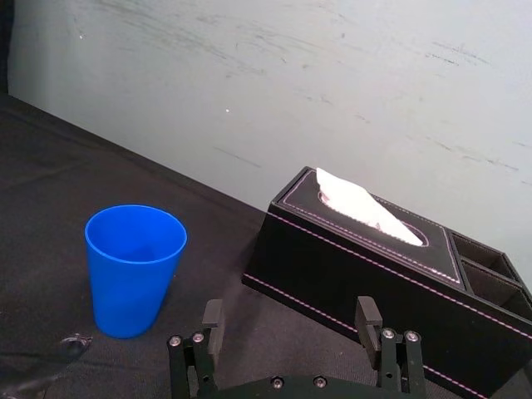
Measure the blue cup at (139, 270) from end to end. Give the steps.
Physical size ≈ 9.2 cm
Edges: (132, 205), (146, 329)
Apparent size = √((146 - 132)² + (329 - 205)²) = 125 px
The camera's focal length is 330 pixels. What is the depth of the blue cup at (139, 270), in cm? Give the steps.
Depth = focal length · physical size / apparent size = 330 · 9.2 / 125 = 24.3 cm
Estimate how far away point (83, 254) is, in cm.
29.1
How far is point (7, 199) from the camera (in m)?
0.320
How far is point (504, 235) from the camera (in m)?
0.601
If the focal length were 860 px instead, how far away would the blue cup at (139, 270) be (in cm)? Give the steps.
Depth = focal length · physical size / apparent size = 860 · 9.2 / 125 = 63.3 cm
